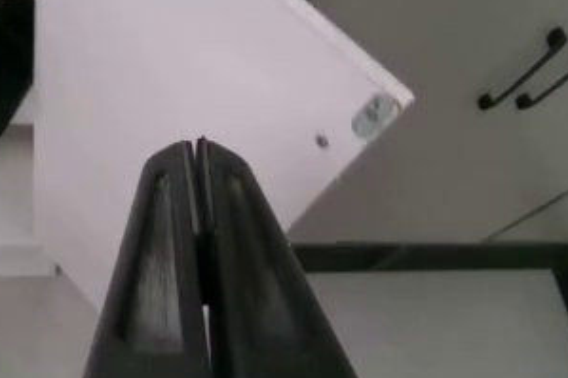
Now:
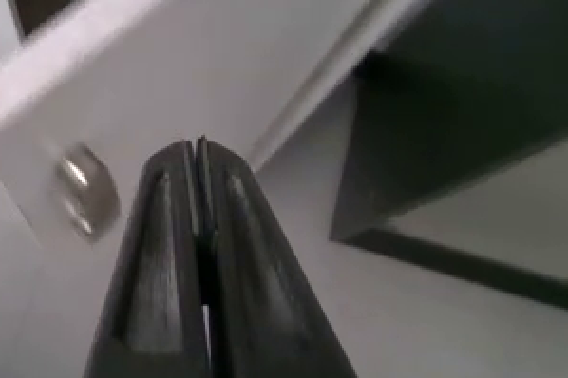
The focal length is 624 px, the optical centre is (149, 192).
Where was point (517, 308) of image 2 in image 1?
[320, 293]
